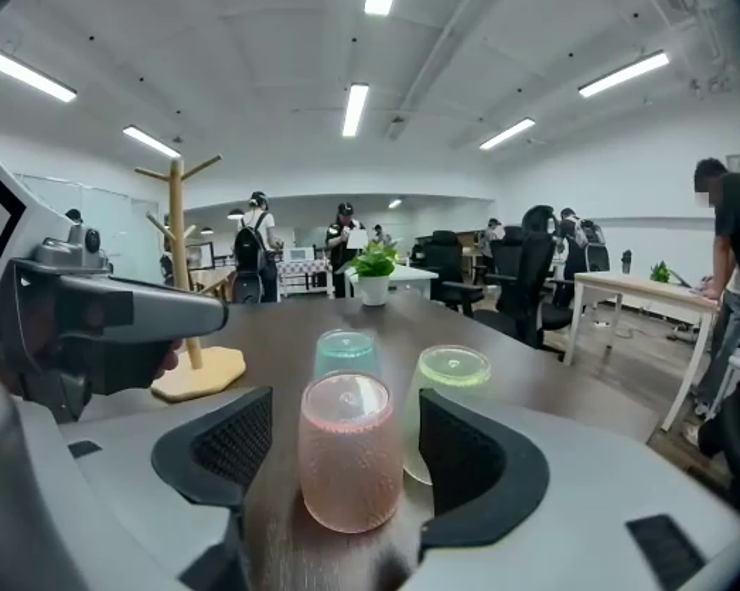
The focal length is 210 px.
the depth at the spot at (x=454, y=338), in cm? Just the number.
44.5
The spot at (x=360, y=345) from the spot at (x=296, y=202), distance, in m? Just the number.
5.585
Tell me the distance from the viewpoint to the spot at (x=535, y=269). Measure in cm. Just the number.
99.4
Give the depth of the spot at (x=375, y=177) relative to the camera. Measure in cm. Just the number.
421.2
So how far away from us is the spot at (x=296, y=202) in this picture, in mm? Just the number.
4904
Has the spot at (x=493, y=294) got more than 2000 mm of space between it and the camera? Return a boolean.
True
